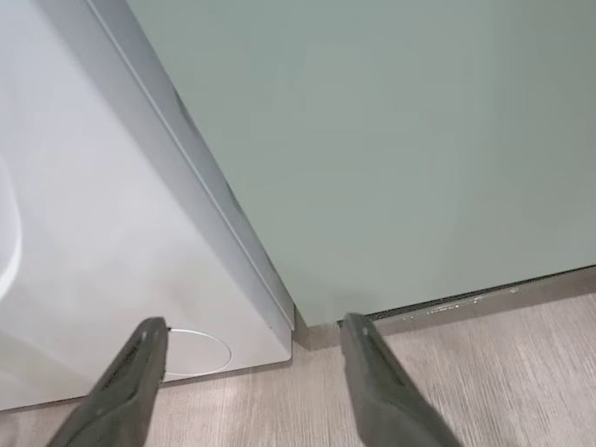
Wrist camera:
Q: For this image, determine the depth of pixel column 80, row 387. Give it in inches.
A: About 20.5 inches from the camera.
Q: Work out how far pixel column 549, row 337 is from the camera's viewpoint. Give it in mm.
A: Pixel column 549, row 337 sits about 449 millimetres away.
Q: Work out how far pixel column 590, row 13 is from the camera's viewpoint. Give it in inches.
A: That's 9.4 inches.
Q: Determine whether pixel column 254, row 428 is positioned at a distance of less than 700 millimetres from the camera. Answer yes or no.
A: Yes
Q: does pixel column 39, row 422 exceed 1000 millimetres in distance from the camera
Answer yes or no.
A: No
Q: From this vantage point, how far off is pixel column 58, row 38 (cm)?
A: About 21.5 centimetres from the camera.
